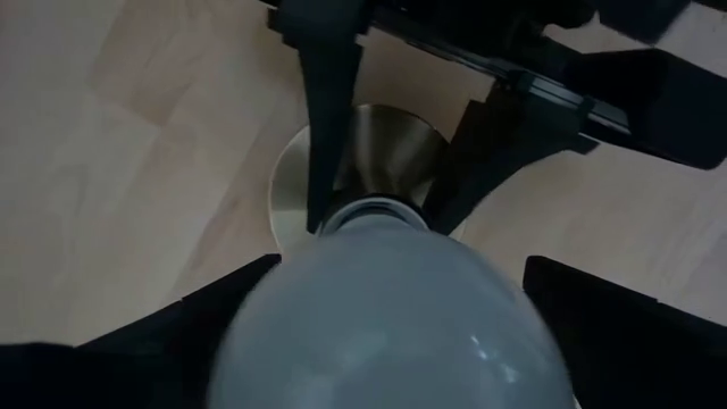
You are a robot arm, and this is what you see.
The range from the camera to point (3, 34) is 17.4 cm.
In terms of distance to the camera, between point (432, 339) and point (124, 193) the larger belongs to point (124, 193).
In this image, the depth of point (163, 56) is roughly 18.1 cm.
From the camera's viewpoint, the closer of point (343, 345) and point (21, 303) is point (343, 345).
